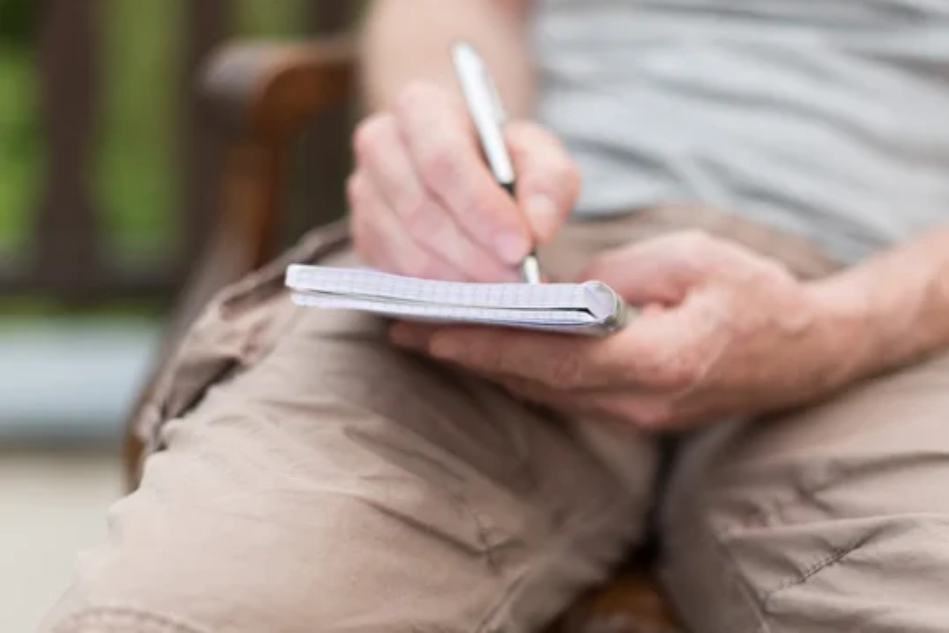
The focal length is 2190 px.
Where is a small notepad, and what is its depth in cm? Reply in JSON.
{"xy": [460, 301], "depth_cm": 87.9}
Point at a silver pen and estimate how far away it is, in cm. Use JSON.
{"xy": [490, 128], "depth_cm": 100.4}
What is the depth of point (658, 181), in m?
1.128
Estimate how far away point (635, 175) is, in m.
1.135
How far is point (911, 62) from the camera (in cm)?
113.7
